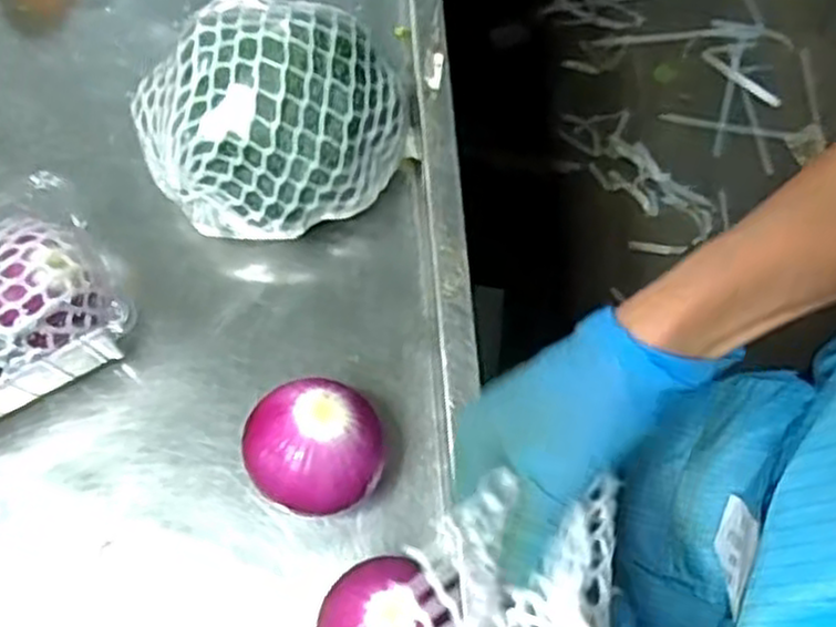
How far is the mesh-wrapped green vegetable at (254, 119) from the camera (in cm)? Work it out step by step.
Edges: (130, 113), (409, 113)
Real size ≈ 16.0 cm
Size in pixels = 409 - 130 = 279 px
Focal length ≈ 840 px
Depth = focal length · real size / size in pixels = 840 · 16.0 / 279 = 48.2 cm
